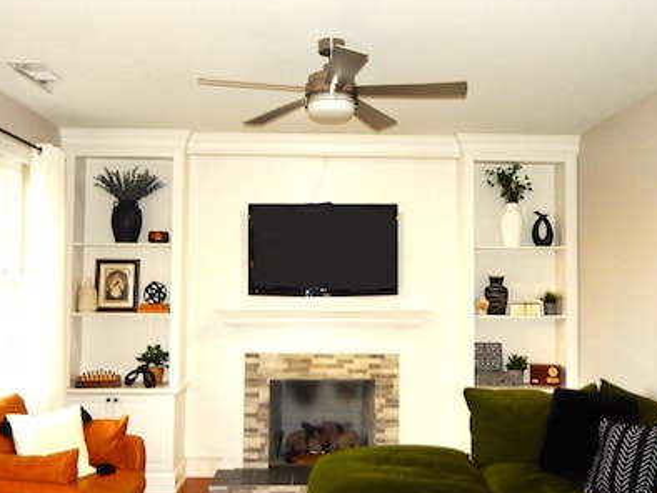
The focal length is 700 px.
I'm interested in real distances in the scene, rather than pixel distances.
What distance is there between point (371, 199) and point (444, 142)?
2.40ft

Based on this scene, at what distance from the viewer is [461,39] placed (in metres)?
3.37

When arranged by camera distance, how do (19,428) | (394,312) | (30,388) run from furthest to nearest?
(394,312) → (30,388) → (19,428)

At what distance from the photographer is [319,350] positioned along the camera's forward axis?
556 centimetres

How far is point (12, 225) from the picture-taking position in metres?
4.71

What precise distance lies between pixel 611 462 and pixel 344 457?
1.44 meters

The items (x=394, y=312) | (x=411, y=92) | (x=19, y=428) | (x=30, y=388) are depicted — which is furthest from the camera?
(x=394, y=312)

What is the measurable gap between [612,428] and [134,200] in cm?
373

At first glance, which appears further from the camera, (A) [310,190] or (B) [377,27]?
(A) [310,190]

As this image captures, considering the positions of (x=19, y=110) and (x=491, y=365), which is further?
(x=491, y=365)

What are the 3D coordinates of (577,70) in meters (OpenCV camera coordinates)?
(1.37, -0.97, 3.85)

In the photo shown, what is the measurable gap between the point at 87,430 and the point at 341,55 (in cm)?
267

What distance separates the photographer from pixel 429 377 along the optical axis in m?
5.58

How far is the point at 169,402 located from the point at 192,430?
1.73ft

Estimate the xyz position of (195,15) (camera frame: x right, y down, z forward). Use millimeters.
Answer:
(-586, -1021, 3109)

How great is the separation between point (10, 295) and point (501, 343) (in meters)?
3.67

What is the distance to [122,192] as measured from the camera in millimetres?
5419

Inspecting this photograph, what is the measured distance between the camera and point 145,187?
5458 mm

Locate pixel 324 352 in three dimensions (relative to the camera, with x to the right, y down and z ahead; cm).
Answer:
(-3, 84, 556)

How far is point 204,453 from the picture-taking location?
5.52 m

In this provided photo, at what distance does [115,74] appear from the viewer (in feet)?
13.0

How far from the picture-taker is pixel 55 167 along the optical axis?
4845 mm

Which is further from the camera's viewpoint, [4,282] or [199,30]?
[4,282]
